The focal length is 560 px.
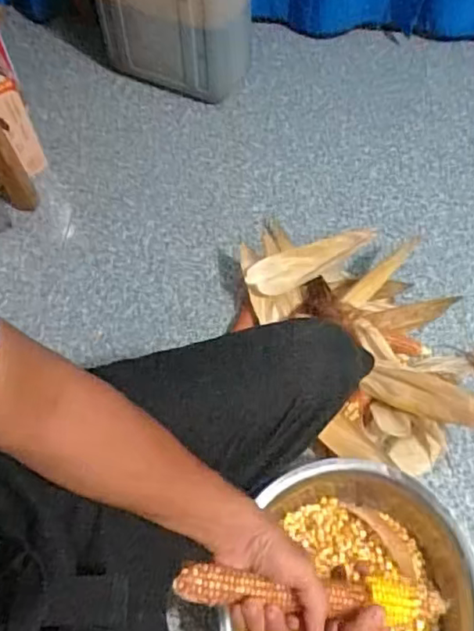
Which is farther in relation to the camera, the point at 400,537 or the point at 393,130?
the point at 393,130

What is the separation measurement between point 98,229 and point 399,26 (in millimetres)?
967

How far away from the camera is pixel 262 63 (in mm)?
1309

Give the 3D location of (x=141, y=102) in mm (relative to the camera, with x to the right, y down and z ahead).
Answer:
(-218, -489, 1252)

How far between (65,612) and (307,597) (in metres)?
0.202

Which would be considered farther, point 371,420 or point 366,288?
point 366,288

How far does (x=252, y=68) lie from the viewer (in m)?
1.260

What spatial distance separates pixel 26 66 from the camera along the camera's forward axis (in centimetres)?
127.9

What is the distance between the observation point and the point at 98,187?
115.3cm

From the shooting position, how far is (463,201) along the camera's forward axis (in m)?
1.140

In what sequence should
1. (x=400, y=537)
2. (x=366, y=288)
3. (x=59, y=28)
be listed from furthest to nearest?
(x=59, y=28) > (x=366, y=288) > (x=400, y=537)

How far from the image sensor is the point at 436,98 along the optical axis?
1.278m

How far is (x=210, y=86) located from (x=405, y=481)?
92.1 centimetres

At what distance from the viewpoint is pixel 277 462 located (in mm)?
544

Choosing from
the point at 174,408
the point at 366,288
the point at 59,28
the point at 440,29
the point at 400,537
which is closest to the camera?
the point at 174,408

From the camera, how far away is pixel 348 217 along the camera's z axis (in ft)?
3.720

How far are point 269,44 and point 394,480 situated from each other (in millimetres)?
1065

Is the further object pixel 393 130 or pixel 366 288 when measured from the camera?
pixel 393 130

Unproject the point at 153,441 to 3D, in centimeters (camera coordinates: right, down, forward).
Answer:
(-6.7, 10.1, 46.6)

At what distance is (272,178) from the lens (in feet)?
3.880

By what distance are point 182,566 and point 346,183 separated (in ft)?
2.881

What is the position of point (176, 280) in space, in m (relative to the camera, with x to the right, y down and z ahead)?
(-0.114, -0.069, 1.062)

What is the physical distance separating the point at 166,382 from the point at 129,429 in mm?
93
